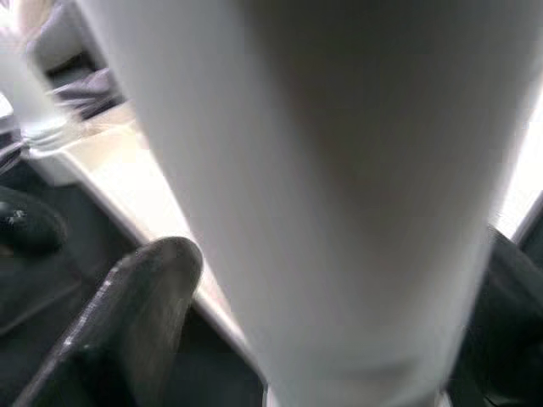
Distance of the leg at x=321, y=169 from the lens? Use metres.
Somewhere near 0.044 metres.
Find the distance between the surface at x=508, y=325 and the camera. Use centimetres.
About 6.1 centimetres from the camera.
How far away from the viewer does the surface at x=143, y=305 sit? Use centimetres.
That's 6.3 centimetres.
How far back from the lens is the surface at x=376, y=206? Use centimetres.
The depth is 4.6 centimetres.
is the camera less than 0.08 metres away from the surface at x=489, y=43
yes
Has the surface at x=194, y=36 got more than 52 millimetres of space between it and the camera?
no
